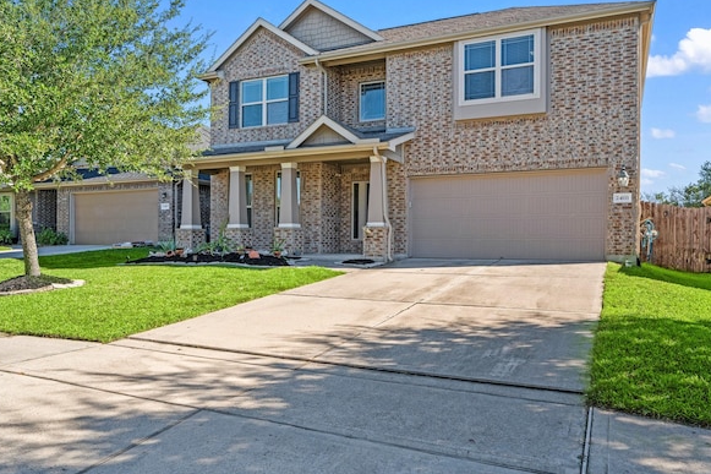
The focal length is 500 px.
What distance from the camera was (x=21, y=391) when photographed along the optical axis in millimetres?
4179

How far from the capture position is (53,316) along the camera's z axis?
281 inches

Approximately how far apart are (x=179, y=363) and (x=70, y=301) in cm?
440

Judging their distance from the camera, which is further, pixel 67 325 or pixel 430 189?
pixel 430 189

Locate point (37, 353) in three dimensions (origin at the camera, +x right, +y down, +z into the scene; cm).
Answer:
(-341, 125, 538)

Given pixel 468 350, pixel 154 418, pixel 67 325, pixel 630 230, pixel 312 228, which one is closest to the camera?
pixel 154 418

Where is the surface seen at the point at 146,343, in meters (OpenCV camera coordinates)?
(-2.42, 1.23, 5.81)

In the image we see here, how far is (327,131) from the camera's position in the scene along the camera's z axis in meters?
14.6

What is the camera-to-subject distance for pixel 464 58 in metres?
14.2

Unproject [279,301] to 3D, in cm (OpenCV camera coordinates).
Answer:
(-124, 106, 820)

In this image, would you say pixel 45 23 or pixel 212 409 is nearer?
pixel 212 409

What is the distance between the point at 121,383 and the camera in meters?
4.36

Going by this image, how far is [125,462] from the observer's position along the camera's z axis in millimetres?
2940

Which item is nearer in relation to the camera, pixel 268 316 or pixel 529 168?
pixel 268 316

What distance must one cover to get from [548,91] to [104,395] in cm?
1280

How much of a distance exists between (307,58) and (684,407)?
14.8 meters

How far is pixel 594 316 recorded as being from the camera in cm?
656

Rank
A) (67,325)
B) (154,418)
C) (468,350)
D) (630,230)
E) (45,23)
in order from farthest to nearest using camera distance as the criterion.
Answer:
(630,230) > (45,23) > (67,325) > (468,350) > (154,418)

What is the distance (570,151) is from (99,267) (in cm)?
1260

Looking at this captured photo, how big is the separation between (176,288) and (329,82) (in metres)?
9.56

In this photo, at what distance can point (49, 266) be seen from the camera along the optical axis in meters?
13.7

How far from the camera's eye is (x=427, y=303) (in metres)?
7.76

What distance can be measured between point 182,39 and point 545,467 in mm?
10669
